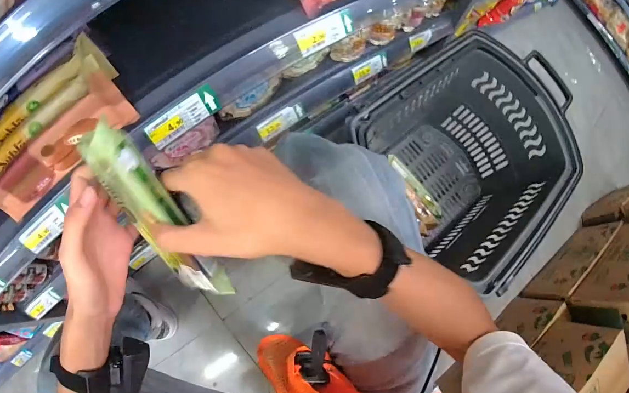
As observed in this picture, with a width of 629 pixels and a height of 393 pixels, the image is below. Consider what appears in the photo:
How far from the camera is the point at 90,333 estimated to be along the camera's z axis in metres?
0.22

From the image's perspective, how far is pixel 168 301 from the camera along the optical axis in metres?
0.76

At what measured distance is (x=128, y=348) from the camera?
0.888 ft

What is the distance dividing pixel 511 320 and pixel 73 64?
1042 millimetres

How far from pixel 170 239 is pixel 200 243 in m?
0.03

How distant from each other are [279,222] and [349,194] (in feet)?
0.36

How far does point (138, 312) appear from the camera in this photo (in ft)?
1.92

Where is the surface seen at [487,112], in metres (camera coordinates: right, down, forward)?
(0.425, -0.211, 0.731)

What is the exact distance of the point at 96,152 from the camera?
20.9cm

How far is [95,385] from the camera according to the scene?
225 millimetres

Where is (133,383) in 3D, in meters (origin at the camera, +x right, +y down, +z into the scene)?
(-0.184, 0.191, 0.271)

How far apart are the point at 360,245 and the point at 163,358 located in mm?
705

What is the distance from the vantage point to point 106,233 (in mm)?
272

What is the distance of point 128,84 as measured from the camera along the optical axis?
350 mm

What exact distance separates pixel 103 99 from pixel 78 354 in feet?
0.84

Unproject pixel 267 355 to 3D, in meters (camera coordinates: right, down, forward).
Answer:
(-0.075, 0.266, 0.517)

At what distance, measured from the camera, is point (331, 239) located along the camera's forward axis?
0.24 metres
